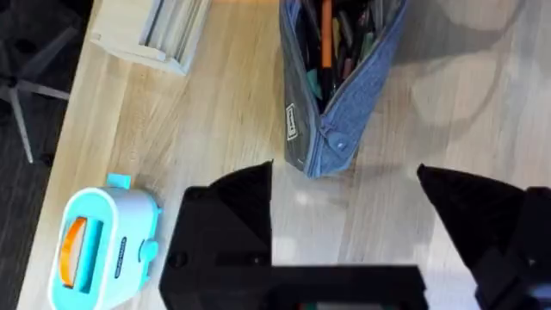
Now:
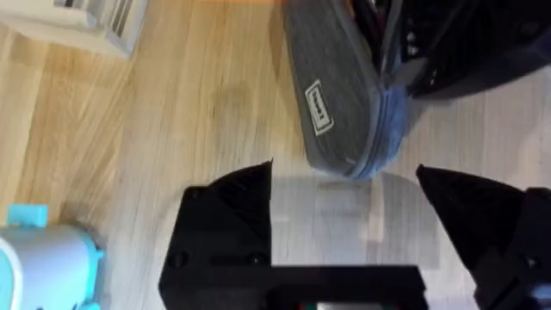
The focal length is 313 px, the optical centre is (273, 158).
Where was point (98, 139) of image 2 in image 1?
[162, 132]
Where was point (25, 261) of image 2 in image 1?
[118, 207]
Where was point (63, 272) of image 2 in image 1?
[137, 219]
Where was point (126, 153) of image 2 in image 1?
[180, 144]
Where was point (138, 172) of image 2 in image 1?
[187, 158]
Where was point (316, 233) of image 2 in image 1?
[306, 212]
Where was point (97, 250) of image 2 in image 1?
[158, 207]
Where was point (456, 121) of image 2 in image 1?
[422, 138]
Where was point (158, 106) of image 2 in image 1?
[203, 112]
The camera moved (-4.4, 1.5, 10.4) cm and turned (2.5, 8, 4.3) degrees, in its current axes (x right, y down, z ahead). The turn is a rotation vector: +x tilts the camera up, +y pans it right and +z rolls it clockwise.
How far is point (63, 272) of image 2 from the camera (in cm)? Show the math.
Same point in image 1: (137, 219)
Lens distortion: small
Corrected for the turn = (137, 219) rotated by (-2.5, -8, -4.3) degrees = (86, 251)
Disparity in x = 86 - 63 = 23 px
Pixels from centre = 86 - 273 = -187 px
Depth = (focal length * move right - pixels from centre * move ahead) / disparity = (313 * (-4.4) - (-187) * 10.4) / 23 = (-1377.2 - (-1944.8)) / 23 = 567.6 / 23 = 24.7 cm
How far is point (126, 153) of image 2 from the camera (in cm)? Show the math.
Same point in image 1: (180, 144)
Lens distortion: small
Corrected for the turn = (180, 144) rotated by (-2.5, -8, -4.3) degrees = (130, 166)
Disparity in y = 166 - 153 = 13 px
Pixels from centre = 166 - 158 = 8 px
Depth = (focal length * move down - pixels from centre * move ahead) / disparity = (313 * 1.5 - 8 * 10.4) / 13 = (469.5 - 83.2) / 13 = 386.3 / 13 = 29.7 cm
